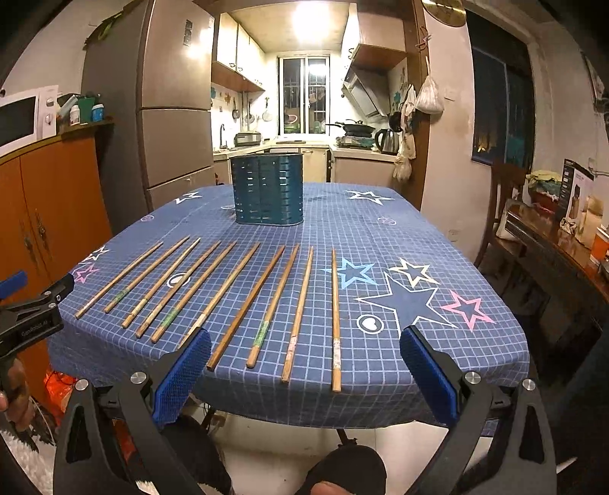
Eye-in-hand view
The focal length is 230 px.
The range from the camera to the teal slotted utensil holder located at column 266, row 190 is 43.2 cm.
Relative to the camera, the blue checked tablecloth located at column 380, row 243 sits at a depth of 38.9 cm.
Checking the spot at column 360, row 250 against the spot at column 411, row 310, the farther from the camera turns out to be the spot at column 360, row 250.
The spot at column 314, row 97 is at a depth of 294.6 cm.
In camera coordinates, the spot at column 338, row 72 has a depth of 263.6 cm.
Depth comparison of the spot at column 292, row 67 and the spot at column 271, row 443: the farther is the spot at column 292, row 67.
